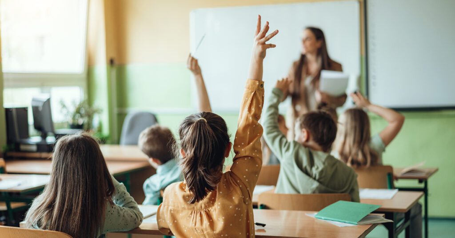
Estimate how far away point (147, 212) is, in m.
2.303
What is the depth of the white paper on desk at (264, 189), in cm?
301.6
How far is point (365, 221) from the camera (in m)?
1.915
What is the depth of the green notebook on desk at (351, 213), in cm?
196.5
